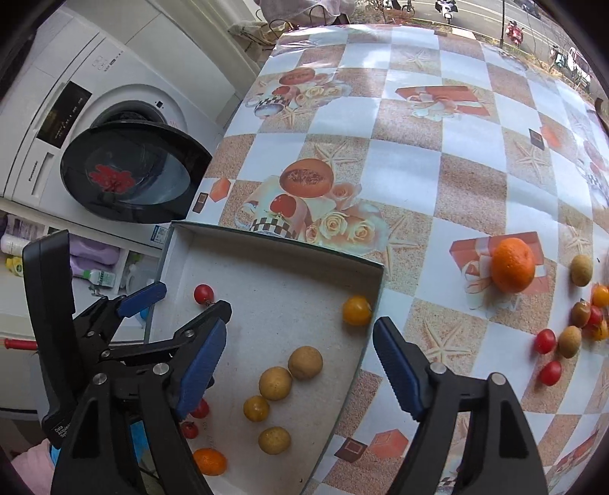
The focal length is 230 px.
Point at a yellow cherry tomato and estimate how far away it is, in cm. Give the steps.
Position in the image: (356, 310)
Edge pixels: (342, 310), (371, 310)
Apparent span = 371 − 342 = 29 px
True span ≈ 2.0 cm
Depth = focal length × true span / apparent span = 230 × 2.0 / 29 = 15.9 cm
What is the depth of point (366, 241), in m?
0.18
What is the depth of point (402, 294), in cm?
15.9
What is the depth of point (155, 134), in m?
0.35
